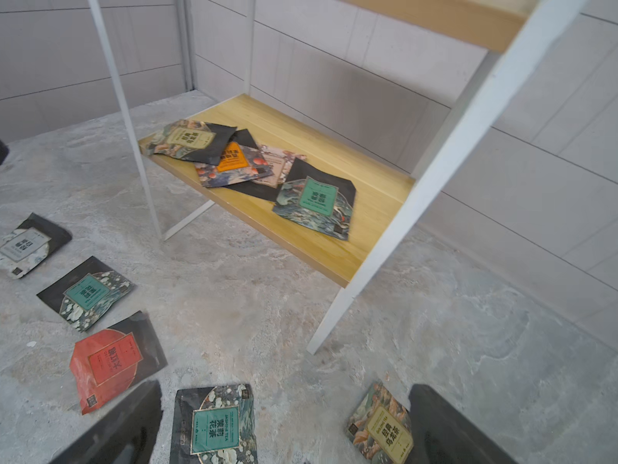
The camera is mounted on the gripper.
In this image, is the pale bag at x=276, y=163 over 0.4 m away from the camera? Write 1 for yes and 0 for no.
0
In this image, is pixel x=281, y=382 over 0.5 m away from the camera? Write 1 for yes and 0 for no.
0
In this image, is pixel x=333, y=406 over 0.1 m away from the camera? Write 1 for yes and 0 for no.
1
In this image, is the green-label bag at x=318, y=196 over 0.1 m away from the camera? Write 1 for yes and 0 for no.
1
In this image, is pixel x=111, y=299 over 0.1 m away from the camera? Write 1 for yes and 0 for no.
1
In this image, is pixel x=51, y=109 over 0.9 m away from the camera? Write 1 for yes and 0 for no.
0
